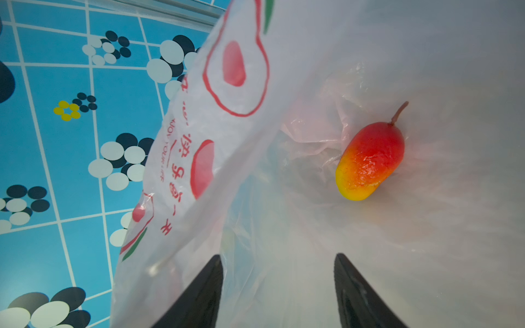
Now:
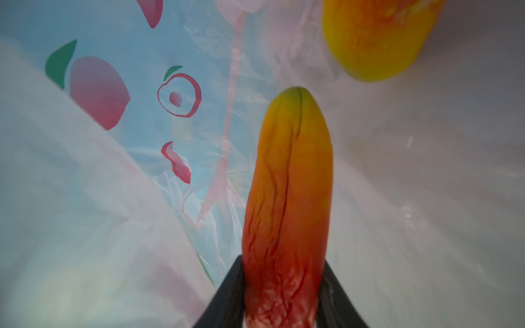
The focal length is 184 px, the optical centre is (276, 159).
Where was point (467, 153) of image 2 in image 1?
[394, 228]
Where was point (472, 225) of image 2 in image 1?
[401, 269]
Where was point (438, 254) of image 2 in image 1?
[388, 293]
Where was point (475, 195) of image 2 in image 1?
[400, 251]
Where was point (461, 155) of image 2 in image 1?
[392, 229]
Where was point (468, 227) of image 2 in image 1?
[399, 271]
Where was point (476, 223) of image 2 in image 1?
[402, 268]
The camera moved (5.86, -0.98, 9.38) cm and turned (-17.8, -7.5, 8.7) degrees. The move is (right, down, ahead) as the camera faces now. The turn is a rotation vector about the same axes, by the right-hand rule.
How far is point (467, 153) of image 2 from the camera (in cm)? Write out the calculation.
In image 1: (394, 228)
Lens distortion: small
Without the rotation = (394, 228) rotated by (17.8, 7.5, -8.7) degrees = (429, 151)
Shift in x = 429 - 467 = -38 px
Pixels from centre = 429 - 276 = 153 px
Depth = (focal length × move right - pixels from centre × move ahead) / shift = (184 × 5.86 - 153 × 9.38) / (-38) = (1078.24 - 1435.14) / (-38) = -356.9 / (-38) = 9.4 cm
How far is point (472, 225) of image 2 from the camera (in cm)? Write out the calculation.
In image 1: (401, 269)
Lens distortion: small, but non-square pixels can throw off triangulation
Depth by eye ≈ 10.5 cm
